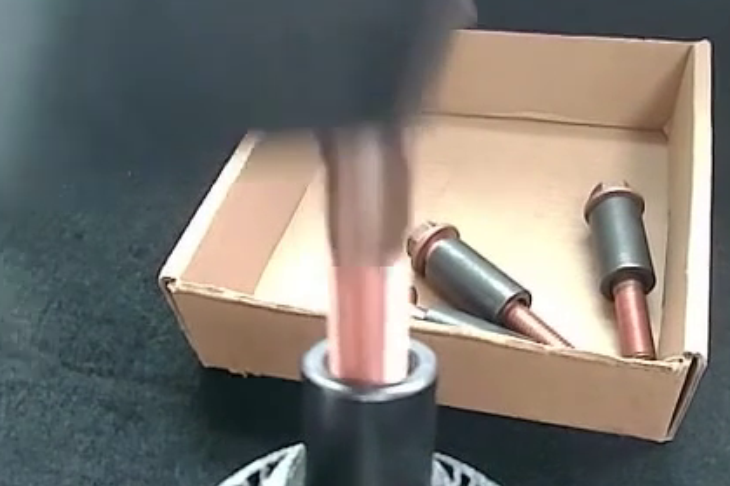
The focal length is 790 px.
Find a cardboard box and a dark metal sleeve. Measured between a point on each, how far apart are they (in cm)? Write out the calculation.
Cardboard box: pixel (535, 115), depth ≈ 33.2 cm
Dark metal sleeve: pixel (368, 436), depth ≈ 10.9 cm
Difference in the image plane ≈ 12.5 cm
Depth difference = 33.2 - 10.9 = 22.3 cm
Total distance = √(difference in the image plane² + depth difference²) = √(12.5² + 22.3²) = 25.6 cm
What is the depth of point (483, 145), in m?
0.330
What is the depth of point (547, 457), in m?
0.251
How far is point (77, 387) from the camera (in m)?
0.280
